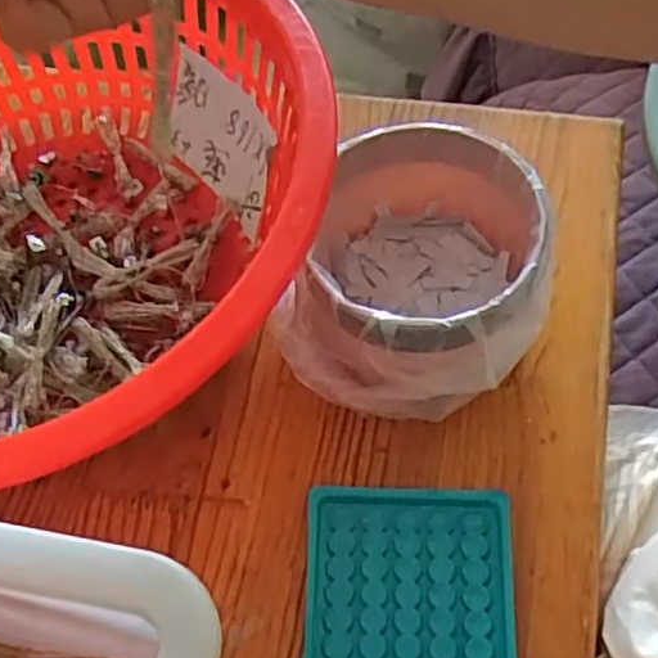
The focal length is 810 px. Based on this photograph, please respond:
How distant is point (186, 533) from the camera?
39.5 cm

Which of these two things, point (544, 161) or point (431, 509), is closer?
point (431, 509)

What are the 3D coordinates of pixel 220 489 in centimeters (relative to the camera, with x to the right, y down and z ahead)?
(-5.5, 8.0, 40.6)

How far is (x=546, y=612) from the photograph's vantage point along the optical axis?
36.6 cm

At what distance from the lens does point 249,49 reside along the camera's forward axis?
1.405 feet

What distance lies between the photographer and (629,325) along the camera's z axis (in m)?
0.546

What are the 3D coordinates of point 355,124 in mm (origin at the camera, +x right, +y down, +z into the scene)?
(17, -132, 522)

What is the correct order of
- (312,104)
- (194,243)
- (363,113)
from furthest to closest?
(363,113), (194,243), (312,104)

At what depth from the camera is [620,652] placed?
359 millimetres

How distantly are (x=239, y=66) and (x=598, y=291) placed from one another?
231 mm

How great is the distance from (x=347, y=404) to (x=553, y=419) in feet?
0.339

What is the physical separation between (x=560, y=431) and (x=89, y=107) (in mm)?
350

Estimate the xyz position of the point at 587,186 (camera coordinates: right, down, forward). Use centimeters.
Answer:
(15.0, -8.2, 47.1)

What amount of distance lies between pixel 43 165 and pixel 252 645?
0.307 metres

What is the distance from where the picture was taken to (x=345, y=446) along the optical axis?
16.15 inches

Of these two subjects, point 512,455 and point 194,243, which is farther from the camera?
point 194,243

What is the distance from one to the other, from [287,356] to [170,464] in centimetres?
8.2

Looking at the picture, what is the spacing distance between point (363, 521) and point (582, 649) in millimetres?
111

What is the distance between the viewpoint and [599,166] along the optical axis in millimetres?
482

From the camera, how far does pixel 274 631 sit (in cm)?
37.2

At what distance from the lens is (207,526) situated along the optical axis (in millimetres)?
395

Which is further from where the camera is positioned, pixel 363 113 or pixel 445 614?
pixel 363 113

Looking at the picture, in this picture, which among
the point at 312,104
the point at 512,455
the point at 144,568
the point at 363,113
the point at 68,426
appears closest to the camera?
the point at 144,568
